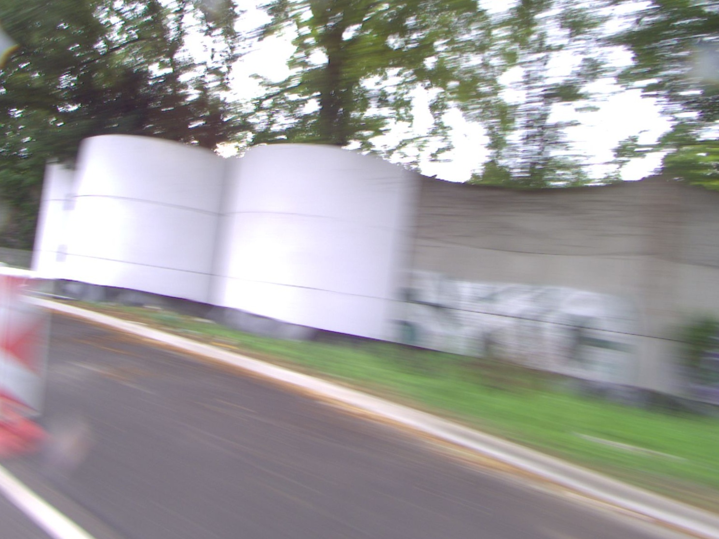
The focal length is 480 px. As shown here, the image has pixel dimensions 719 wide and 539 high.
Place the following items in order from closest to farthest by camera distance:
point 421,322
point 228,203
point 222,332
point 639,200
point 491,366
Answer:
point 491,366 < point 222,332 < point 639,200 < point 421,322 < point 228,203

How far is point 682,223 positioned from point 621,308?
1.95m

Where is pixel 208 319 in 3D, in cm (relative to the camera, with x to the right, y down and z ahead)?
(-365, 117, 1123)

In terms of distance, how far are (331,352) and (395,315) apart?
2.83 meters

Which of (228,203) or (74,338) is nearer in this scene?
(74,338)

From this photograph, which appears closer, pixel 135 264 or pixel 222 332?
pixel 222 332

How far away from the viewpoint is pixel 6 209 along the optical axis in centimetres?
1828

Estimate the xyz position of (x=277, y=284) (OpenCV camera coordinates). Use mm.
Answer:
(-1825, 325, 10393)

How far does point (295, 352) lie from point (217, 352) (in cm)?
135

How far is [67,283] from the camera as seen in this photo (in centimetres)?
1148

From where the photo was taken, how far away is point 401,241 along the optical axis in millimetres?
10986

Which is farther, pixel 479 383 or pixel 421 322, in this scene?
pixel 421 322

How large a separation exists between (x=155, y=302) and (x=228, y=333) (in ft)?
11.6

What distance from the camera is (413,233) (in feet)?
37.0

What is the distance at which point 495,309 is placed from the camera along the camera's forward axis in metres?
11.6

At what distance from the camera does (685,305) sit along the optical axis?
9717 millimetres

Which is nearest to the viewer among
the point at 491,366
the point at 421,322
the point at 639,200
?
the point at 491,366

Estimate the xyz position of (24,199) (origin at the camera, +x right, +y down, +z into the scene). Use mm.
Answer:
(-13583, -2744, 18682)

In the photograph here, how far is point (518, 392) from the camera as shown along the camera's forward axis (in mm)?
6751

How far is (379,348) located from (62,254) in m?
10.4

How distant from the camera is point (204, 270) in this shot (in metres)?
12.1

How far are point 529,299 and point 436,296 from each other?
7.04 feet

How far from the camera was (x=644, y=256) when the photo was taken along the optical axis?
9.26 meters
